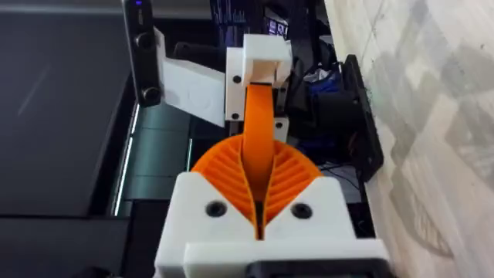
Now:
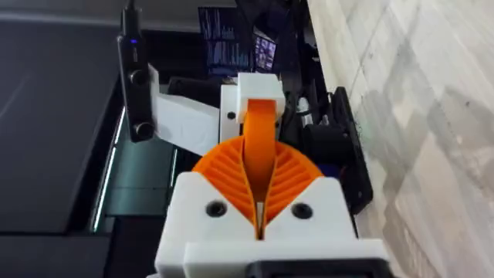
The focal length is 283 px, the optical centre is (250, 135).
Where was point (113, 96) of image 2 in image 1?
[127, 87]
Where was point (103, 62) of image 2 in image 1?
[117, 51]
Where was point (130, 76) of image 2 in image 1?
[136, 39]
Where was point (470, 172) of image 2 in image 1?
[484, 118]
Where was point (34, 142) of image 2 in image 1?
[54, 131]
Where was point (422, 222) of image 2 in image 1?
[434, 181]
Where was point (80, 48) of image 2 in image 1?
[95, 38]
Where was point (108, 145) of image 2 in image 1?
[125, 136]
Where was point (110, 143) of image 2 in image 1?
[127, 133]
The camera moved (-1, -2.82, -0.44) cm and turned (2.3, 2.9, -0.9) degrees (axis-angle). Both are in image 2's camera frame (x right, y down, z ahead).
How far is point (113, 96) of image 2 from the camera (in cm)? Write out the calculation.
Same point in image 1: (127, 87)
Lens distortion: small
With the camera's turn undone = (127, 87) rotated by (-2.3, -2.9, 0.9) degrees = (111, 96)
Disparity in x = 111 − 113 = -2 px, too small to triangulate
Depth by eye ≈ 307.0 cm
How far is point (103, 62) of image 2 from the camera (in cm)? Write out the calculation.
Same point in image 1: (117, 51)
Lens distortion: small
With the camera's turn undone = (117, 51) rotated by (-2.3, -2.9, 0.9) degrees = (102, 59)
Disparity in y = 59 − 62 = -3 px, too small to triangulate
Depth by eye ≈ 321.0 cm
